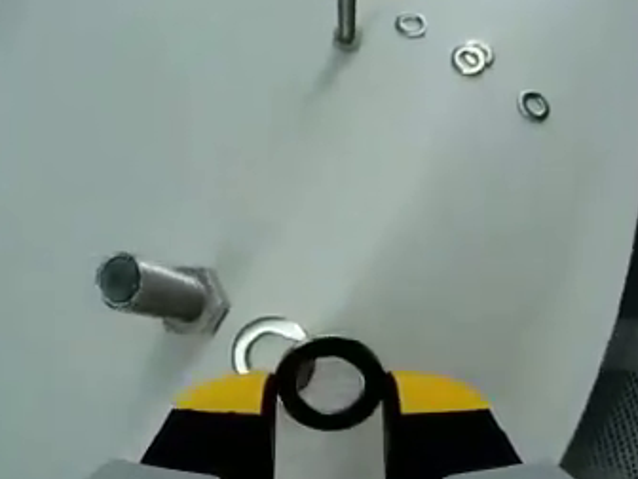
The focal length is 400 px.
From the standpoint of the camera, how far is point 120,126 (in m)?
0.20

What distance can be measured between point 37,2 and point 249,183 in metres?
0.29

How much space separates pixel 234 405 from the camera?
0.09m

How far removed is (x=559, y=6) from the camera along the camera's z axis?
21.0cm

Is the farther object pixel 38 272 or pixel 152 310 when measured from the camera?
pixel 38 272

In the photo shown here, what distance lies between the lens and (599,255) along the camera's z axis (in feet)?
0.56

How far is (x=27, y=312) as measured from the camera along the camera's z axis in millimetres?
180

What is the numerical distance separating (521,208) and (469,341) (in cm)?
6.9

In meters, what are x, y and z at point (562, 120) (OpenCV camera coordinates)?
(0.137, -0.063, 0.189)

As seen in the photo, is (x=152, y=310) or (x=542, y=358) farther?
(x=542, y=358)

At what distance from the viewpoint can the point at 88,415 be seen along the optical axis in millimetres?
166

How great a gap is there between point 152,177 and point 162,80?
0.205 feet

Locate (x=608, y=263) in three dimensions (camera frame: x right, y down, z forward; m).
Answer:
(0.148, 0.016, 0.168)

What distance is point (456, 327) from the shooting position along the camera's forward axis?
0.17 meters

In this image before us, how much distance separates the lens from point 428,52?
20.3cm

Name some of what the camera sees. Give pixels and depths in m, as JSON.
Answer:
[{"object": "thick threaded stud", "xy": [156, 289], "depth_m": 0.122}, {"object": "bright washer", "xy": [266, 344], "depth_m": 0.172}, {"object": "white table", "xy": [71, 75], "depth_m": 0.218}, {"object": "dark washer", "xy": [289, 383], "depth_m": 0.129}]

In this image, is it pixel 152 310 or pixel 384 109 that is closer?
pixel 152 310

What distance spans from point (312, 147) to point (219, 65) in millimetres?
78
